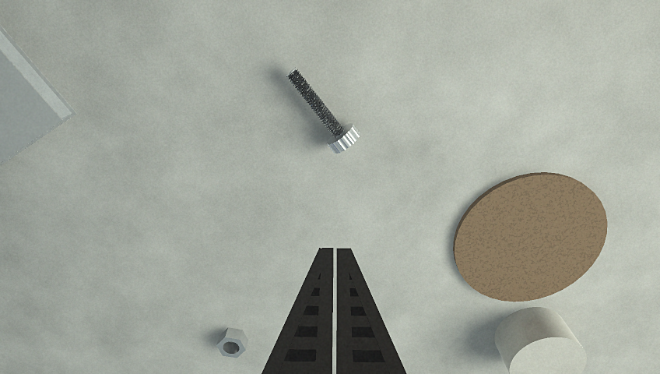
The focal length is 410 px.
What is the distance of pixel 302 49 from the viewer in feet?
0.739

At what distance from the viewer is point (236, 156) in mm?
252

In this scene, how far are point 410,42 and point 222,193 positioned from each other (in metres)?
0.147

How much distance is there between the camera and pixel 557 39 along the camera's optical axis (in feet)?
0.730

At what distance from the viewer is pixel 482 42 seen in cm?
22.3

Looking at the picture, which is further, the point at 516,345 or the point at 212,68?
the point at 516,345

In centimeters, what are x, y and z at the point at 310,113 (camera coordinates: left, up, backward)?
(1.1, 4.3, -24.1)

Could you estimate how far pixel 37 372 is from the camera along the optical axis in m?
0.333

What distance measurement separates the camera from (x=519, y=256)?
0.278 m

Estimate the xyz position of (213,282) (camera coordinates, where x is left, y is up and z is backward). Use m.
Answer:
(0.084, -0.069, -0.294)

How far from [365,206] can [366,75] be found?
0.084 metres

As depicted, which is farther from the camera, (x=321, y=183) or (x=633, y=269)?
(x=633, y=269)

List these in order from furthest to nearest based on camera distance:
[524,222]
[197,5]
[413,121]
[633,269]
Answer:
[633,269] > [524,222] > [413,121] > [197,5]

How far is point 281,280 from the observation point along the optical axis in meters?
0.292

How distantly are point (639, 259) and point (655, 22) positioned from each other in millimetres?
159

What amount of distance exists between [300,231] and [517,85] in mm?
161

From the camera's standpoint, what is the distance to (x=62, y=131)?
0.246 meters
